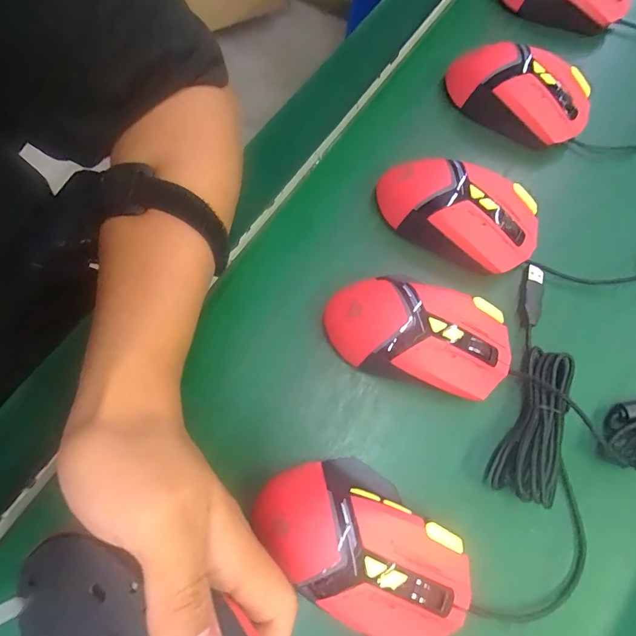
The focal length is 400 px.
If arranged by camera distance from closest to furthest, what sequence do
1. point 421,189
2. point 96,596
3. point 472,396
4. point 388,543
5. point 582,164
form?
point 96,596 < point 388,543 < point 472,396 < point 421,189 < point 582,164

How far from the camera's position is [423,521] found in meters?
0.212

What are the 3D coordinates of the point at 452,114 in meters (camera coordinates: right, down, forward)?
(0.126, -0.190, 0.374)

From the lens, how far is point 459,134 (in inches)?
15.06

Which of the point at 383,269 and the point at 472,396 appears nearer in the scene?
the point at 472,396

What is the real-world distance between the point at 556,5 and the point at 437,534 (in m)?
0.525

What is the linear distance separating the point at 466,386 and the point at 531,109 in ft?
0.799

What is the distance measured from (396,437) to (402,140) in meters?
0.315

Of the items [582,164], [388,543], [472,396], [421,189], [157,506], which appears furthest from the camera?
[582,164]

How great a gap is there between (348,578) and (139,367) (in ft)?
0.471

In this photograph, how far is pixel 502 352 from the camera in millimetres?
262

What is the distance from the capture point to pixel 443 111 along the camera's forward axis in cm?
38.0

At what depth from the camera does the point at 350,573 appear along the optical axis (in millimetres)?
197

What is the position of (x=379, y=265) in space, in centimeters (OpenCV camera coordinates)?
(4.6, -4.0, 30.2)

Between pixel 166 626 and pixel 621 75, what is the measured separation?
2.022 ft

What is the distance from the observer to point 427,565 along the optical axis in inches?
8.20

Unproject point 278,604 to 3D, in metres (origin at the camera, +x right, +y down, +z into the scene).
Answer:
(-0.017, 0.125, 0.174)

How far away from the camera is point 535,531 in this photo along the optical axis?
0.806ft

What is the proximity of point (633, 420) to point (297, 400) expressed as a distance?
0.720 feet

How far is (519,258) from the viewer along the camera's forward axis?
0.954 feet

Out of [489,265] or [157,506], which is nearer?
[157,506]

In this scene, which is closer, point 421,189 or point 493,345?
point 493,345

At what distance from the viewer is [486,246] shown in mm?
284
